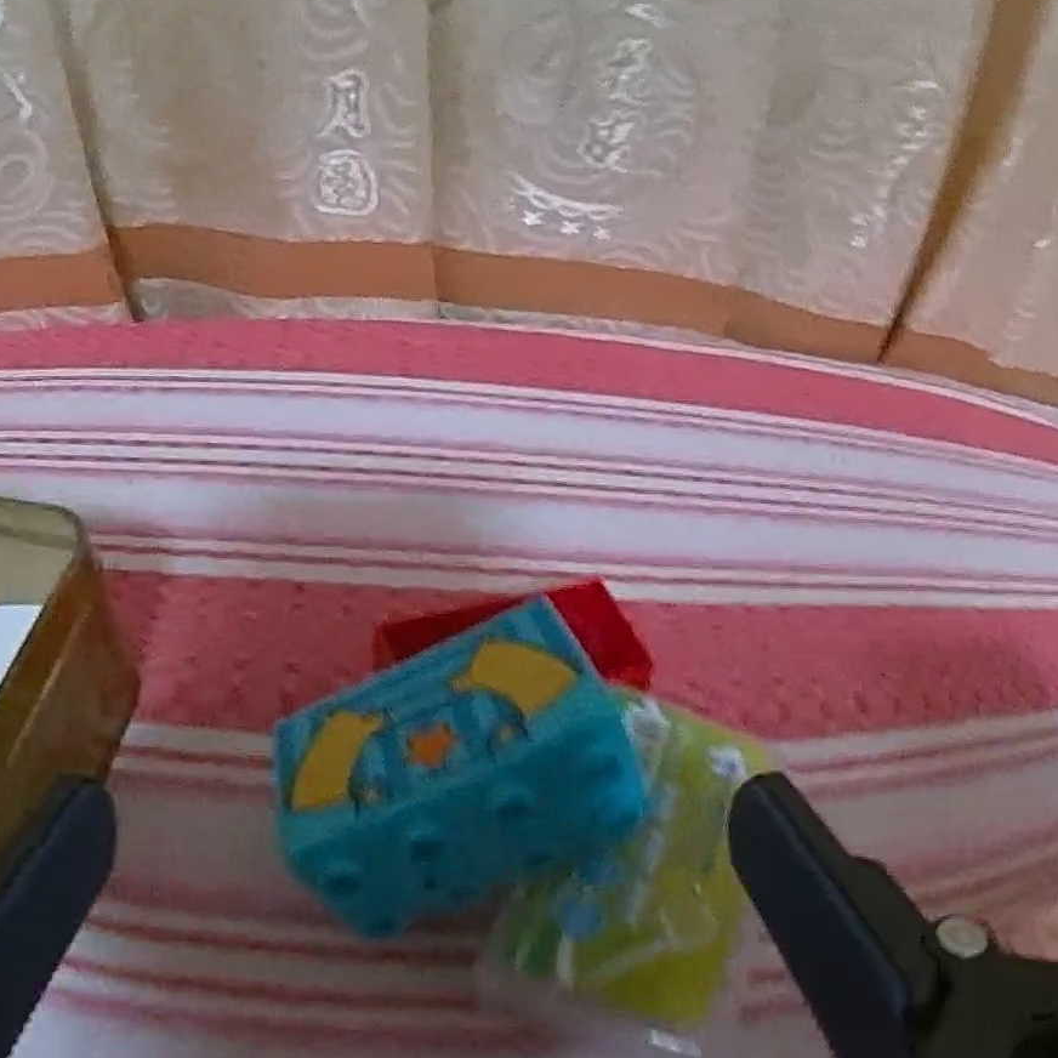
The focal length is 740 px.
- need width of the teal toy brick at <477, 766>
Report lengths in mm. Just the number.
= 62
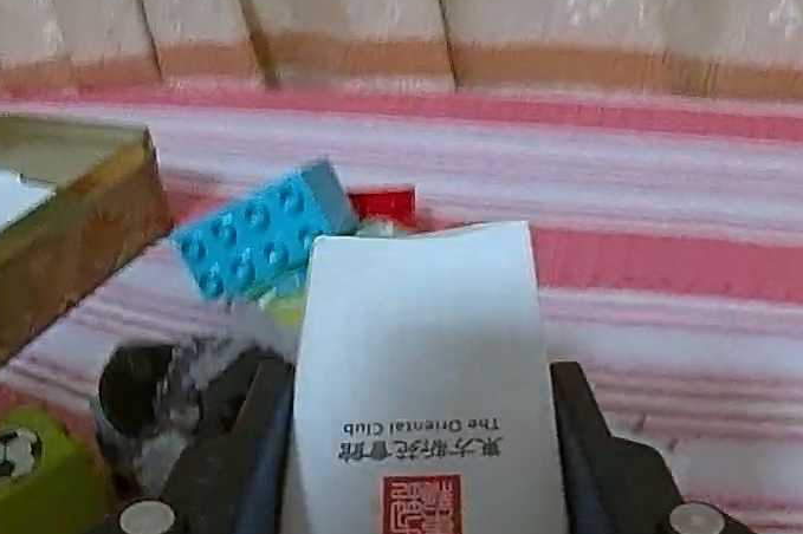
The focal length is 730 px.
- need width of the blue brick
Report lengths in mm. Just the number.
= 33
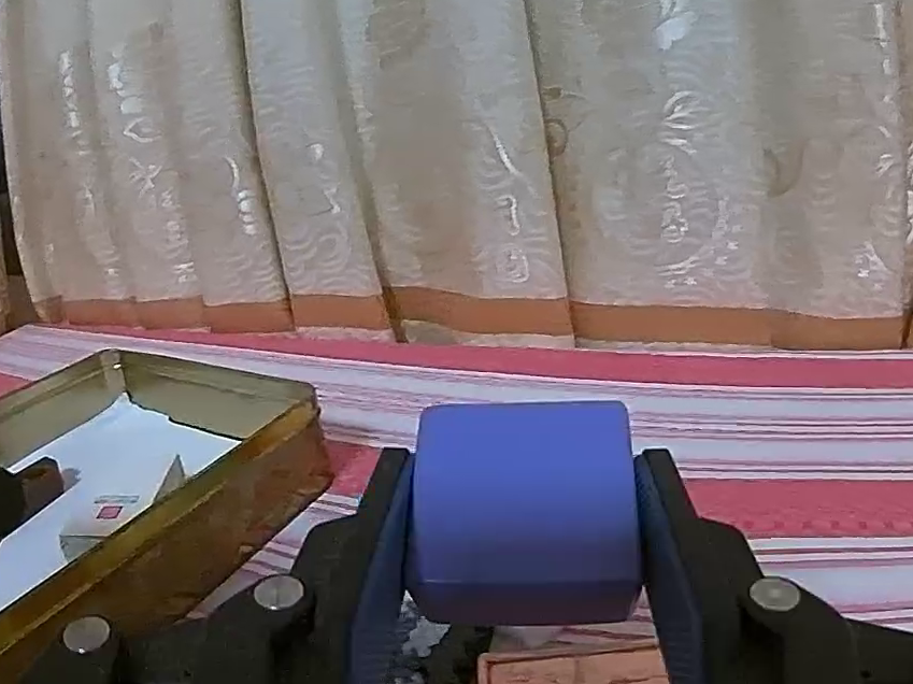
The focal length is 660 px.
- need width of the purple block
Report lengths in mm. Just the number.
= 37
